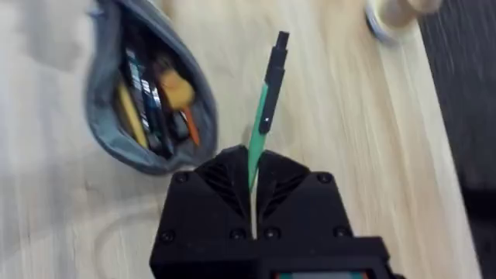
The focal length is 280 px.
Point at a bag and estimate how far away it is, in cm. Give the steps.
Position in the image: (118, 142)
Edge pixels: (87, 87), (208, 87)
Apparent span = 208 - 87 = 121 px
True span ≈ 12.0 cm
Distance = focal length × true span / apparent span = 280 × 12.0 / 121 = 27.8 cm
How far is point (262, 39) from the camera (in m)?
0.409
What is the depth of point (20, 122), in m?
0.329
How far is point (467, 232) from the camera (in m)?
0.441
